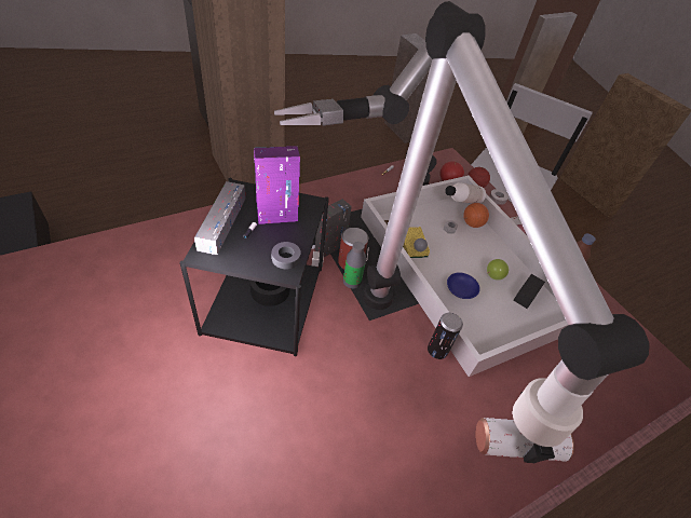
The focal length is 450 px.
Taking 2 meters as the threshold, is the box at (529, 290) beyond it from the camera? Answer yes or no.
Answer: no
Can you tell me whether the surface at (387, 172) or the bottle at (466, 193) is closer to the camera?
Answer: bottle at (466, 193)
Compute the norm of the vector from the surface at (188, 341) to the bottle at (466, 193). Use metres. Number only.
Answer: 0.90
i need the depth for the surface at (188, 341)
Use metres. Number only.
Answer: 1.08
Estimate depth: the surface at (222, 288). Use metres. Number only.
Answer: 1.19
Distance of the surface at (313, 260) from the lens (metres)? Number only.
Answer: 1.27
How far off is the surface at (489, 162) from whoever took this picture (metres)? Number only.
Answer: 2.57
